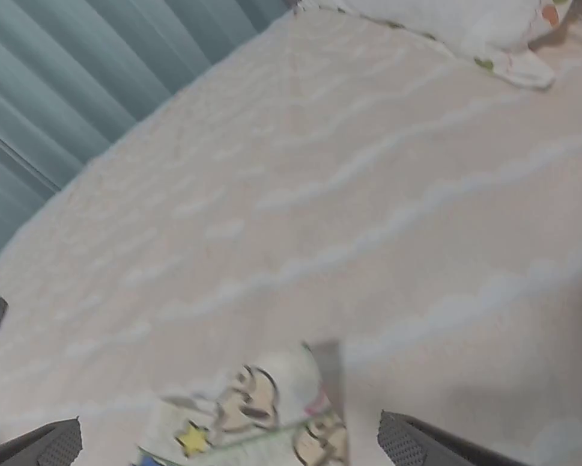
nearer to lens (the point at x=492, y=417 / the point at x=287, y=49): the point at x=492, y=417
the point at x=294, y=329 observed depth: 19.7 cm
farther of the point at x=239, y=260 and the point at x=75, y=89: the point at x=75, y=89
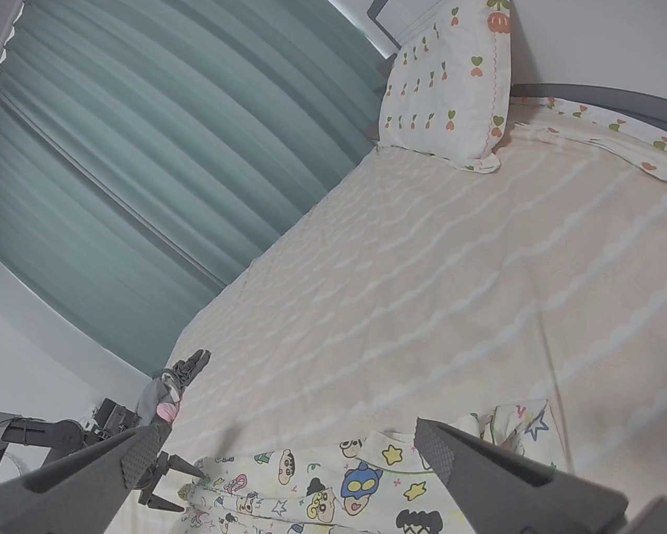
nearer to lens (the point at x=56, y=216 / the point at x=415, y=71): the point at x=415, y=71
the point at x=323, y=348 observed depth: 48.5 cm
farther of the point at x=100, y=197 and the point at x=156, y=67: the point at x=100, y=197
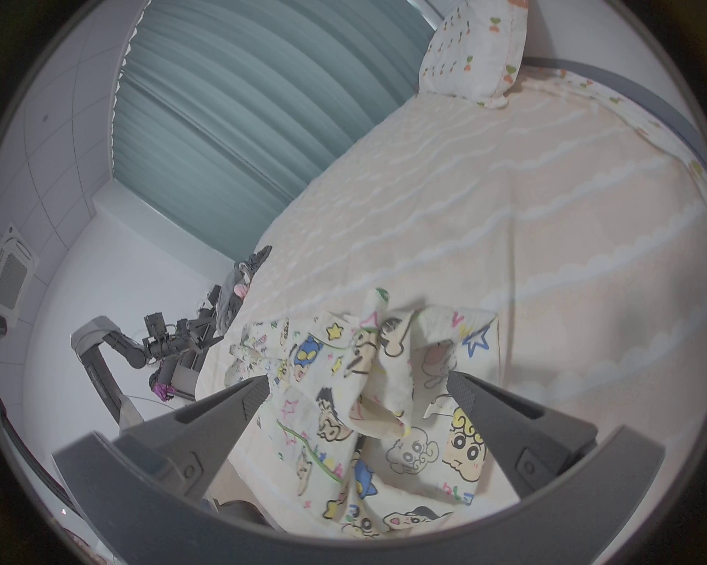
nearer to lens (the point at x=208, y=203 / the point at x=402, y=409): the point at x=402, y=409
the point at x=379, y=227 observed depth: 30.6 cm
farther of the point at x=188, y=294 and the point at x=420, y=402: the point at x=188, y=294
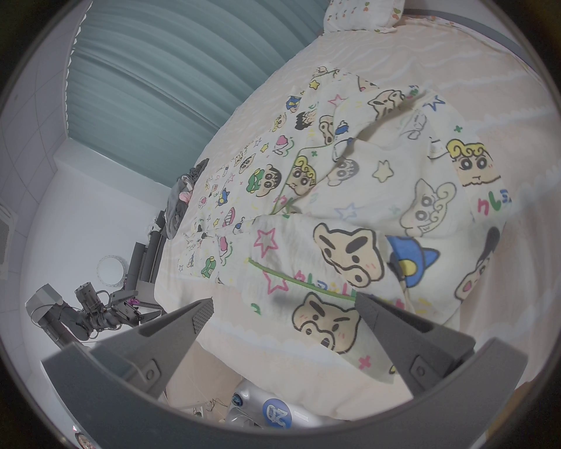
nearer to lens (the point at x=418, y=197 / the point at x=276, y=364): the point at x=418, y=197
the point at x=287, y=167 observed depth: 21.1 cm
farther of the point at x=268, y=132 and the point at x=167, y=104: the point at x=167, y=104
